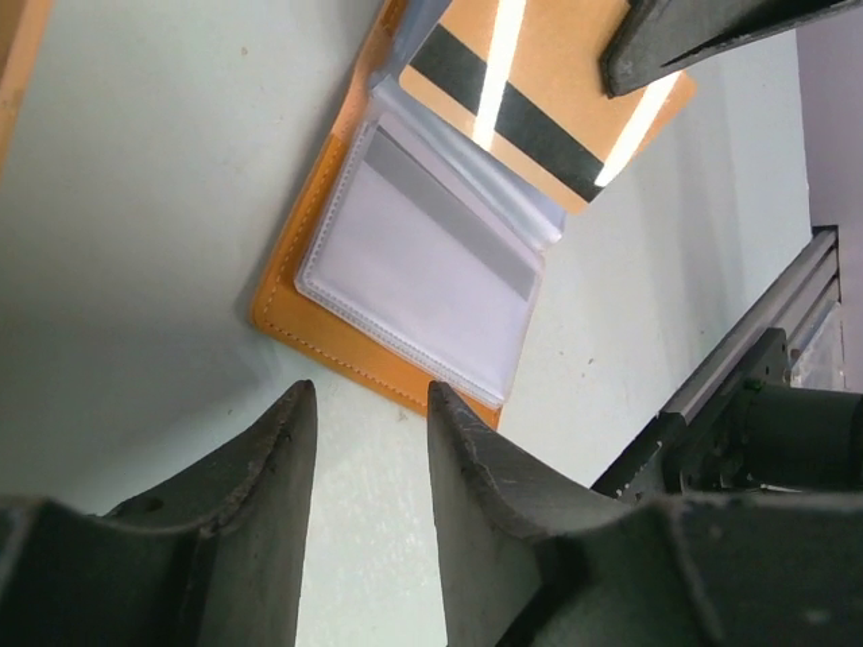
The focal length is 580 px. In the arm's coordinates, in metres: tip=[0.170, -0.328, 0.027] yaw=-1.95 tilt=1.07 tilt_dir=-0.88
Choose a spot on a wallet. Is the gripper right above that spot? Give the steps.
Wallet: at (434, 202)
Going straight down, the gripper lands at: (319, 388)
Offset right in the picture ≈ 0.033 m
Offset up in the picture ≈ 0.056 m
Picture right, in the arm's axes = (cos(yaw), sin(yaw)) = (cos(-1.95), sin(-1.95)) = (-0.370, -0.929)
Picture up, in the arm's axes = (-sin(yaw), cos(yaw)) = (0.929, -0.370)
Move = offset right × picture right + offset up × picture up = 0.033 × (-0.370, -0.929) + 0.056 × (0.929, -0.370) = (0.040, -0.051) m
Goal = tip + move = (0.170, -0.328) + (0.040, -0.051) = (0.210, -0.379) m
Distance to move = √(0.040² + (-0.051)²) = 0.065 m
Lined up (within 0.02 m)? 0.065 ≥ 0.02, so no
